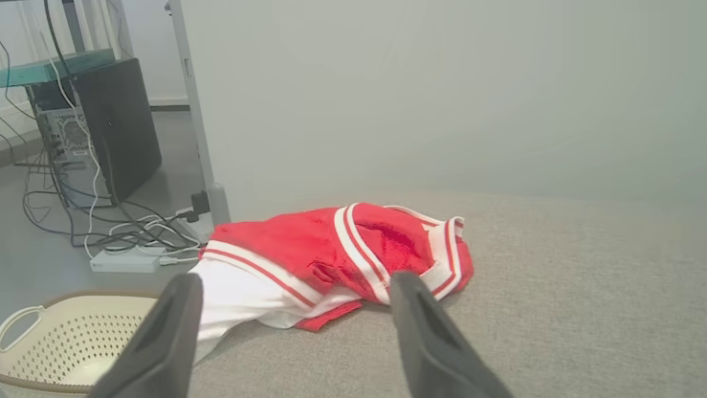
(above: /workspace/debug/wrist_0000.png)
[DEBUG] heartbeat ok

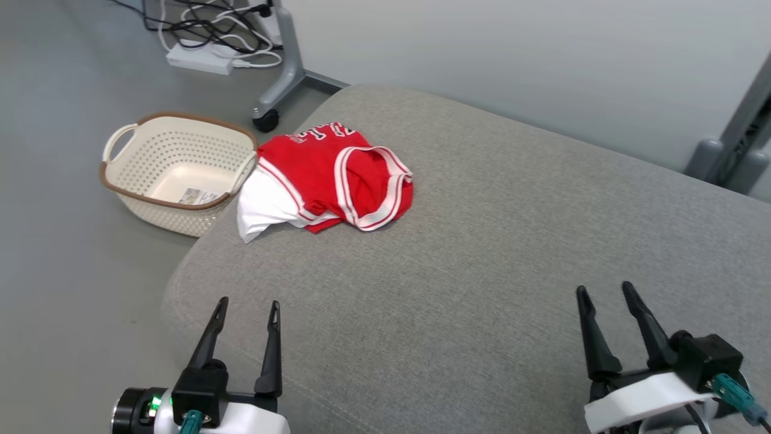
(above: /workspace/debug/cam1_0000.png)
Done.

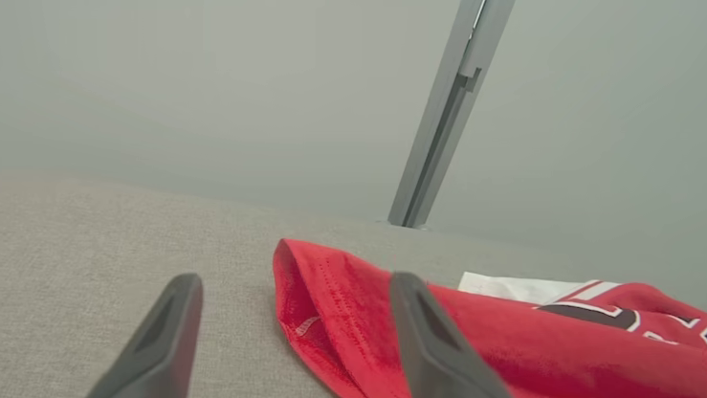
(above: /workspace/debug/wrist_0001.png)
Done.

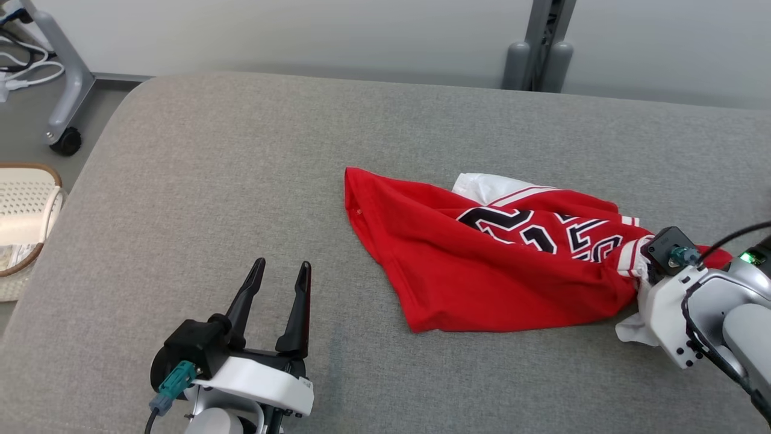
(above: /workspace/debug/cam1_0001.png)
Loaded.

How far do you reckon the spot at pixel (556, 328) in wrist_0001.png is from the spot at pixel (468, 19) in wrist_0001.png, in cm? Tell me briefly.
They're about 53.0 cm apart.
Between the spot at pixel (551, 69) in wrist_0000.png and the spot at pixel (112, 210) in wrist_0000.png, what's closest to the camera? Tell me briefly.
The spot at pixel (551, 69) in wrist_0000.png is the nearer one.
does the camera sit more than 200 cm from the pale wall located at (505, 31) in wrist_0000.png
no
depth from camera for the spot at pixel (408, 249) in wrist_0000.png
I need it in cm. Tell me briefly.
Depth: 35.1 cm.
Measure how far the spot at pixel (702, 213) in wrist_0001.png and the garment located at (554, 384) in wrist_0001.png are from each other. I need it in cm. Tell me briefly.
Best guess: 81.6 cm.
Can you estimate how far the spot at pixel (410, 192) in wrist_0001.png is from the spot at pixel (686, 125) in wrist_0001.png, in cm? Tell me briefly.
About 44.3 cm.
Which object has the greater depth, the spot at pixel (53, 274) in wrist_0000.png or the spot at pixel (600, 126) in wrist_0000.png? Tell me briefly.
That's the spot at pixel (53, 274) in wrist_0000.png.
